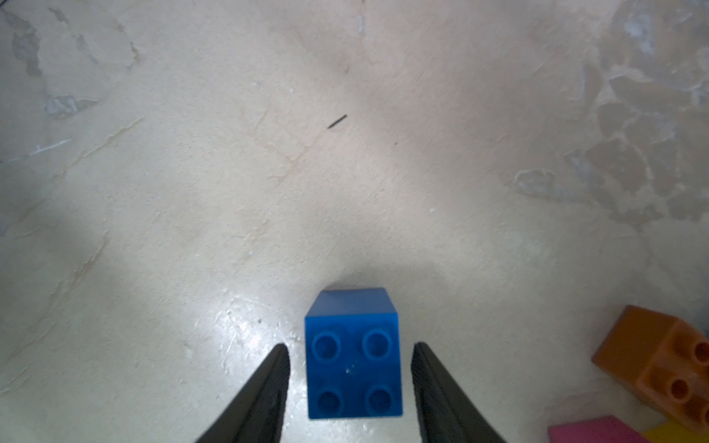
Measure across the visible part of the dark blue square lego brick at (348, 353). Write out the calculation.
True size ≈ 3.1 cm
Edge pixels: (306, 355), (399, 351)
Size in pixels = √((399 − 306)² + (355 − 351)²) = 93 px
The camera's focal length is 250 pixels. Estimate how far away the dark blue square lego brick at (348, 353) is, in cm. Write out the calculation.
Distance = focal length × true size ÷ size in pixels = 250 × 3.1 ÷ 93 = 8.3 cm
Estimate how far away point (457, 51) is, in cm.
12.8
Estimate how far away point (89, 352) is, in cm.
12.3
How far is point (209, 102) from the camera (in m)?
0.129
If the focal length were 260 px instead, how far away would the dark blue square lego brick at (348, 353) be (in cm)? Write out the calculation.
Distance = focal length × true size ÷ size in pixels = 260 × 3.1 ÷ 93 = 8.7 cm
